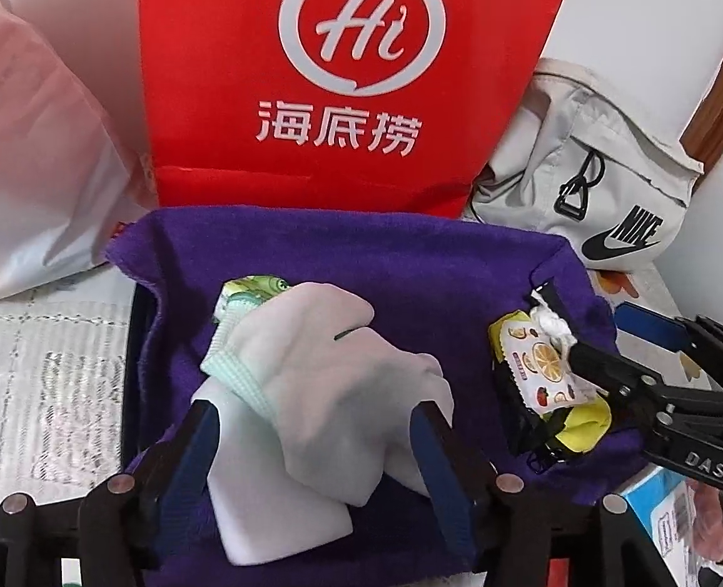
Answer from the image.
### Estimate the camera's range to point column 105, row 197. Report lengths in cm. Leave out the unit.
19.3

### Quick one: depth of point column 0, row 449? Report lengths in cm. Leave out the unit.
12.5

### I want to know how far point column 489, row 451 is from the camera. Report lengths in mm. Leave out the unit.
213

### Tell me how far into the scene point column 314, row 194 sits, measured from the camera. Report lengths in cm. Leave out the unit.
24.5

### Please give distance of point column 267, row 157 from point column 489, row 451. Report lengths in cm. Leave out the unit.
22.4

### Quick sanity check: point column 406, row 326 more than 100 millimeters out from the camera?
Yes.

